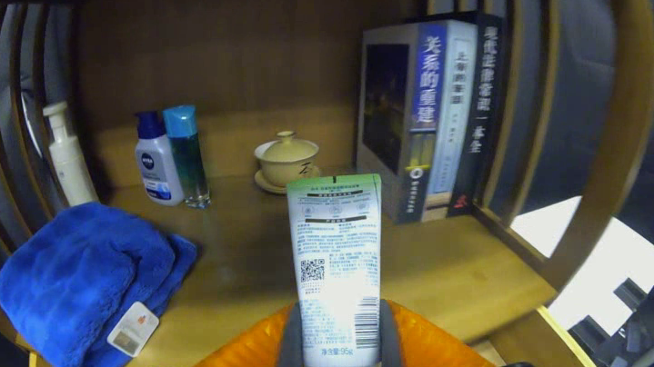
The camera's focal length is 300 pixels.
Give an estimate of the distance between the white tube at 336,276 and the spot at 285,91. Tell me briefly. Somewhere around 38.6 cm.
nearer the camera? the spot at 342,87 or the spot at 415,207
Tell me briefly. The spot at 415,207 is nearer the lens.
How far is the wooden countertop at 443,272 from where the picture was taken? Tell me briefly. Its depth is about 26.9 cm.
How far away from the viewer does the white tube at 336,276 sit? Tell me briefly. The camera is 12.3 cm from the white tube at 336,276.
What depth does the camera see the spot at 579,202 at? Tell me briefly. I'd estimate 19.5 cm.
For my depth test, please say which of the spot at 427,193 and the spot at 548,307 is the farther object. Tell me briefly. The spot at 427,193 is deeper.
